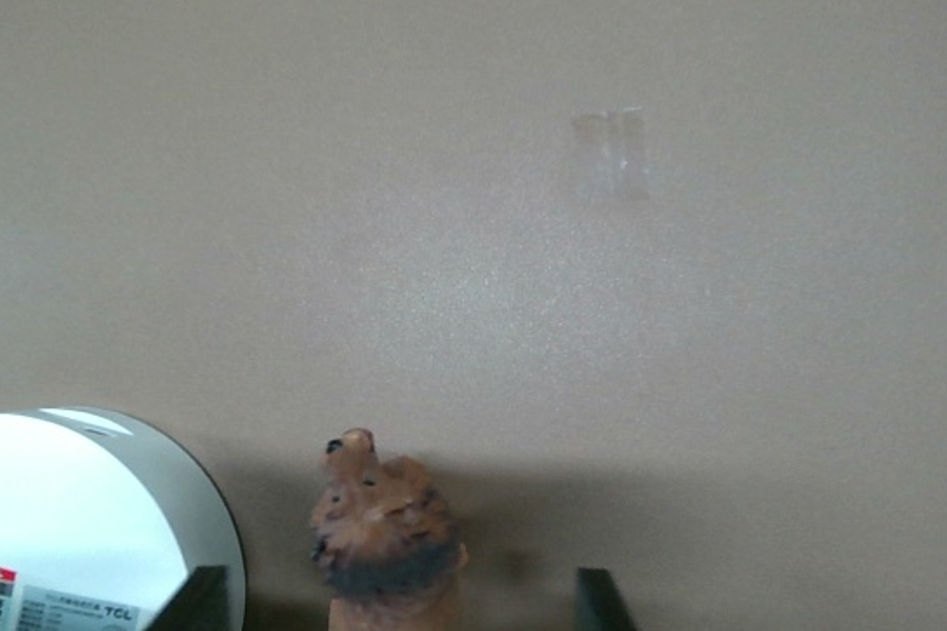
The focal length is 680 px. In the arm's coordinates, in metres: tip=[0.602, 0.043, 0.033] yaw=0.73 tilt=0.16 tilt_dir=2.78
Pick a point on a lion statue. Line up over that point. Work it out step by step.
Lion statue: at (390, 609)
Spot straight below the gripper: (402, 590)
Gap right in the image ≈ 0.000 m
Gap up in the image ≈ 0.003 m
Image right, in the arm's axes = (cos(yaw), sin(yaw)) = (cos(0.73), sin(0.73)) = (0.745, 0.667)
Image up, in the arm's axes = (-sin(yaw), cos(yaw)) = (-0.667, 0.745)
Move = gap right × image right + gap up × image up = 0.000 × (0.745, 0.667) + 0.003 × (-0.667, 0.745) = (-0.002, 0.002) m
New position = tip + move = (0.602, 0.043) + (-0.002, 0.002) = (0.600, 0.045) m
Distance to move = √((-0.002)² + 0.002²) = 0.003 m
Lined up already (within 0.02 m)? 0.003 < 0.02, so yes
